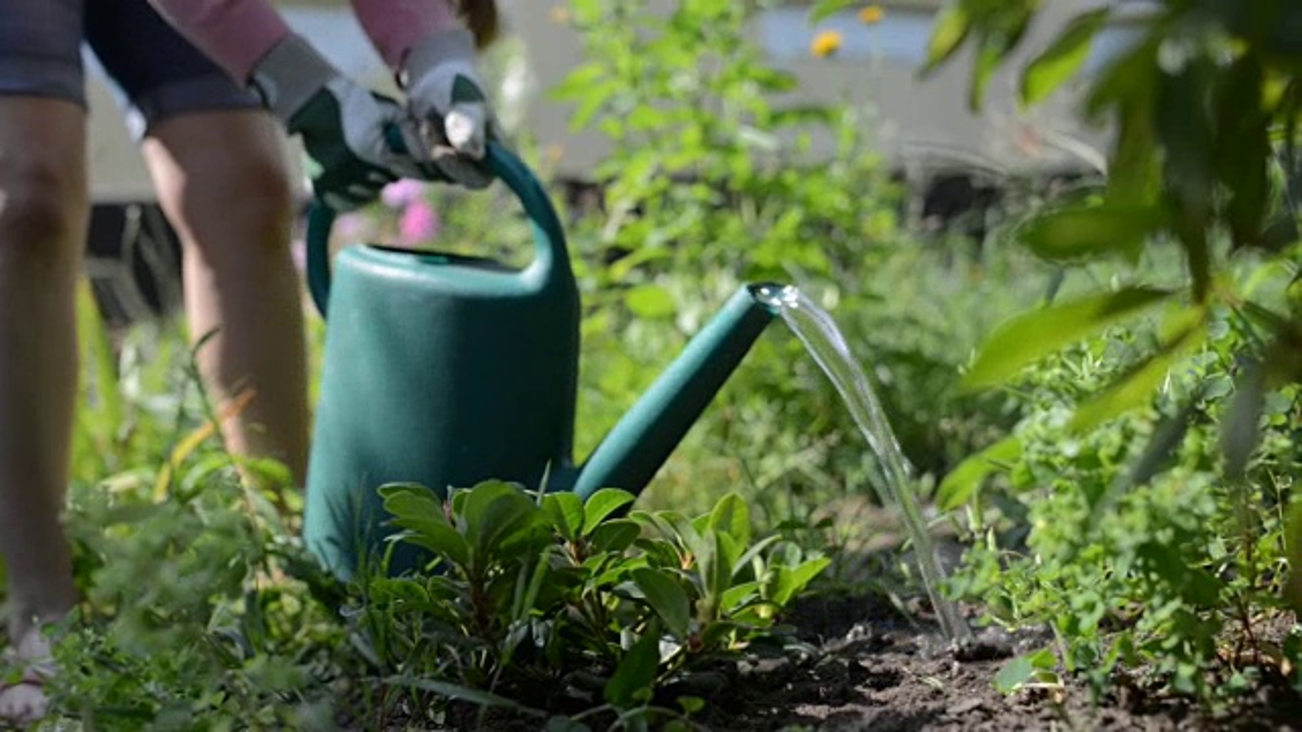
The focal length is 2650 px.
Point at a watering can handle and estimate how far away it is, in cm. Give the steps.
Position in the image: (501, 171)
Edges: (308, 253), (550, 200)
Apparent size = √((550 - 308)² + (253 - 200)²) = 248 px
Actual size ≈ 23.7 cm
Depth = focal length × actual size / apparent size = 2650 × 23.7 / 248 = 253.2 cm
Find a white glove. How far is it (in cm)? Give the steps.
Position in the image: (336, 125)
Edges: (269, 53), (391, 181)
Apparent size = √((391 - 269)² + (181 - 53)²) = 177 px
Actual size ≈ 17.7 cm
Depth = focal length × actual size / apparent size = 2650 × 17.7 / 177 = 265.0 cm
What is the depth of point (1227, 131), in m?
1.723
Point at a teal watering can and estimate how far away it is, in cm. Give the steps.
Position in the image: (477, 377)
Edges: (318, 405), (770, 320)
Apparent size = √((770 - 318)² + (405 - 320)²) = 460 px
Actual size ≈ 44.1 cm
Depth = focal length × actual size / apparent size = 2650 × 44.1 / 460 = 254.1 cm
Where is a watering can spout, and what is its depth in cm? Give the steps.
Position in the image: (678, 397)
Edges: (584, 499), (776, 285)
Apparent size = √((776 - 584)² + (499 - 285)²) = 288 px
Actual size ≈ 26.8 cm
Depth = focal length × actual size / apparent size = 2650 × 26.8 / 288 = 246.6 cm
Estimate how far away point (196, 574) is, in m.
2.069
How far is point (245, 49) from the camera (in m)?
2.665
